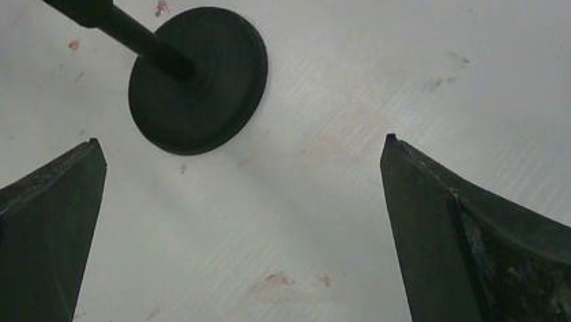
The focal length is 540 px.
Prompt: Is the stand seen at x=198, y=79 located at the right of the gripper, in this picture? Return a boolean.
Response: false

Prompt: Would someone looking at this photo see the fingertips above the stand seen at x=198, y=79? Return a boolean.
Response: false

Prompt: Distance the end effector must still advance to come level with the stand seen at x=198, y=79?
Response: approx. 16.1 centimeters

